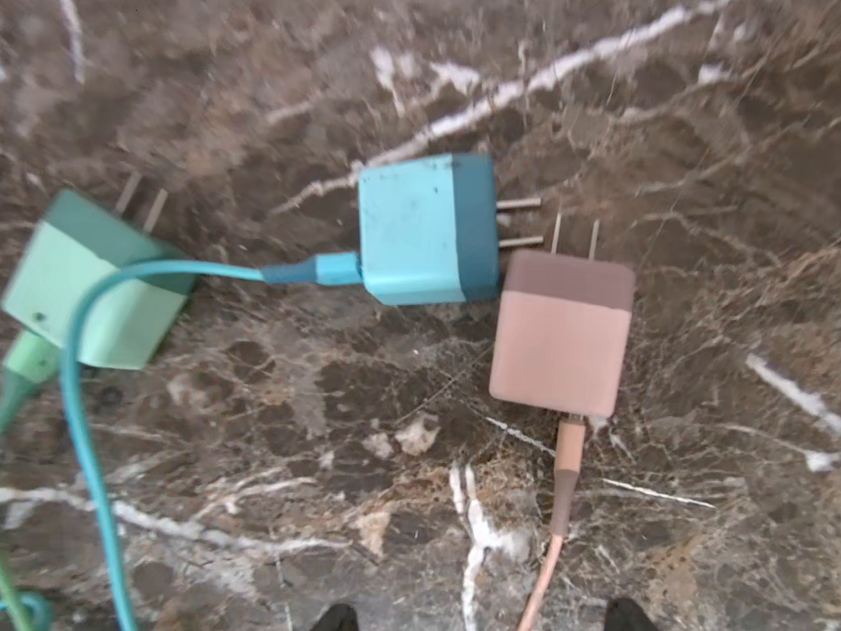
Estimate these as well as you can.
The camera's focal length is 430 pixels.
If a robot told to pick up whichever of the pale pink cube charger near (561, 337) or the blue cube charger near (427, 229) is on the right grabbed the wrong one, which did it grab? The blue cube charger.
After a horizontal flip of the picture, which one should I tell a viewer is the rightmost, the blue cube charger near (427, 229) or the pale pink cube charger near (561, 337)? The blue cube charger.
